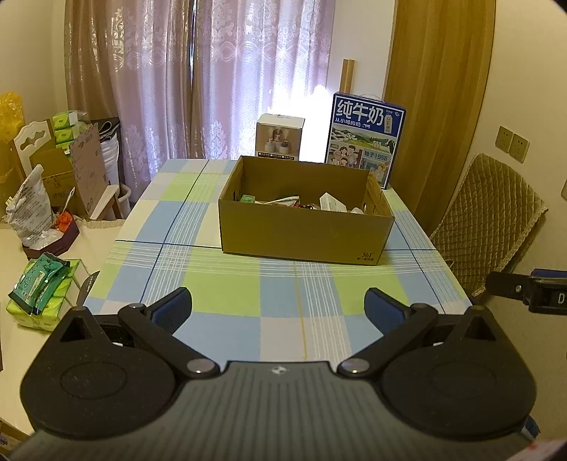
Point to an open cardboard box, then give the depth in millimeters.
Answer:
(301, 234), 500 millimeters

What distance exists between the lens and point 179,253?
1.675 ft

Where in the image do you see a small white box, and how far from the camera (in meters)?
[280,137], 0.713 meters

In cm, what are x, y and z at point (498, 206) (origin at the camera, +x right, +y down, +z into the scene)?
(81.0, -8.1, 74.0)

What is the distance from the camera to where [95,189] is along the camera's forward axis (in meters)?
1.207

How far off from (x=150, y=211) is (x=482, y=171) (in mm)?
1173

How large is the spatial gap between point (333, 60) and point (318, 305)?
138.6 centimetres

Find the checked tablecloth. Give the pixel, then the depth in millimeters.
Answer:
(230, 287), 461 millimeters

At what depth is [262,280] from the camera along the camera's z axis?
482 millimetres

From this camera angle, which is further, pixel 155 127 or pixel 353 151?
pixel 155 127

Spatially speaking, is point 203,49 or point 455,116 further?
point 203,49

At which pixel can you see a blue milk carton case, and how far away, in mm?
(367, 137), 741 mm

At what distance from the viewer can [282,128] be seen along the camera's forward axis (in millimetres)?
694

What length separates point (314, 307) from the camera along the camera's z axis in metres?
0.443

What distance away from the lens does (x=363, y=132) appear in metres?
0.736

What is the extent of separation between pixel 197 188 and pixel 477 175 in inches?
41.27

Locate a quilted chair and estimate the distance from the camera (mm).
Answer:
(486, 216), 803 mm

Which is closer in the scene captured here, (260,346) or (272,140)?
(260,346)

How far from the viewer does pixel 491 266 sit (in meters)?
0.759

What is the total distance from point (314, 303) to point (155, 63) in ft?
4.960

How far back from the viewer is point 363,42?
86.2 centimetres

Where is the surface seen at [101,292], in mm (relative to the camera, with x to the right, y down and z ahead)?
(-338, 120, 396)
